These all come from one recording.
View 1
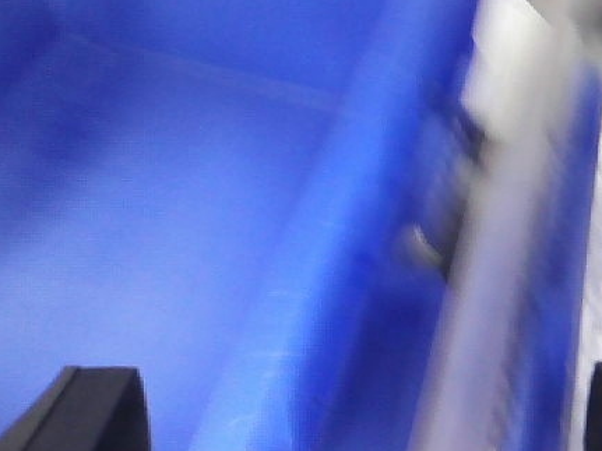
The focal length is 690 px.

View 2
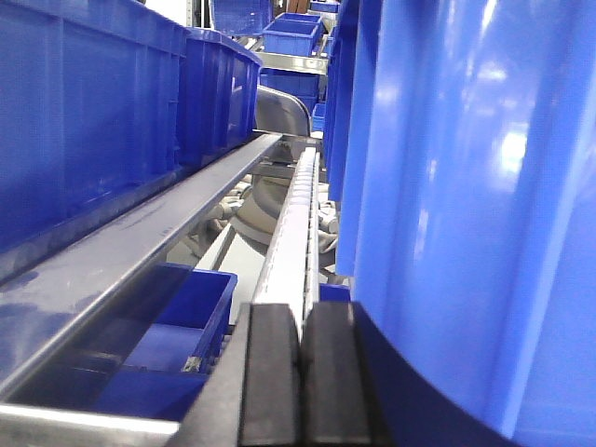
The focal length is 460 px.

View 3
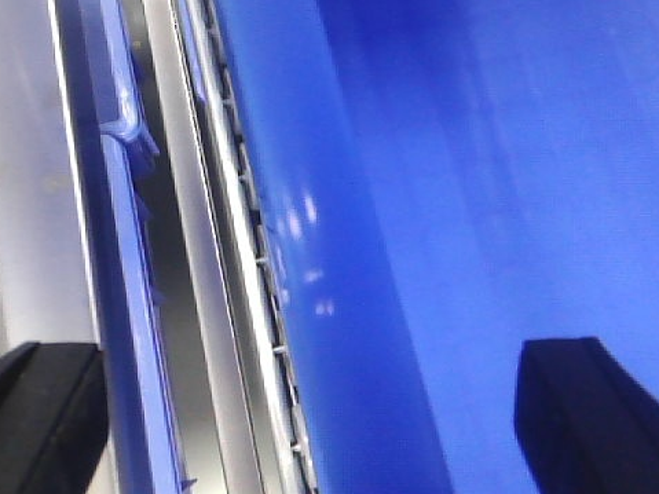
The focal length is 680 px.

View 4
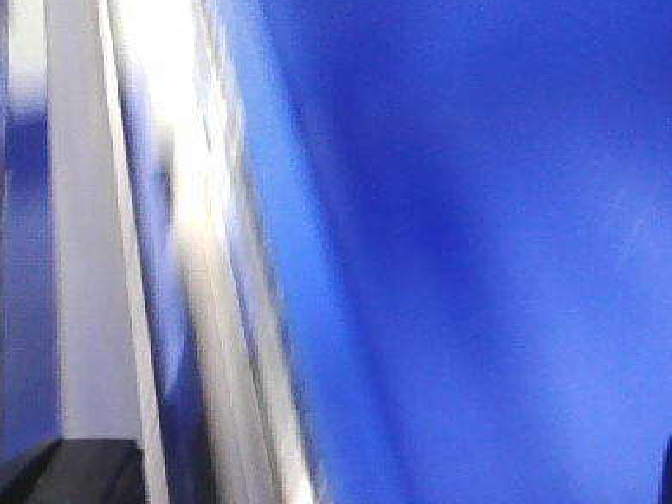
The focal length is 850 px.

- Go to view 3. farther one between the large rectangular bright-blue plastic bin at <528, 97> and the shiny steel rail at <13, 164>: the large rectangular bright-blue plastic bin
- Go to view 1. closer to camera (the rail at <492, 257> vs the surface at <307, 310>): the surface at <307, 310>
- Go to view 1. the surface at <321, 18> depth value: 0.438 metres
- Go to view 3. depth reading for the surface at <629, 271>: 0.272 metres
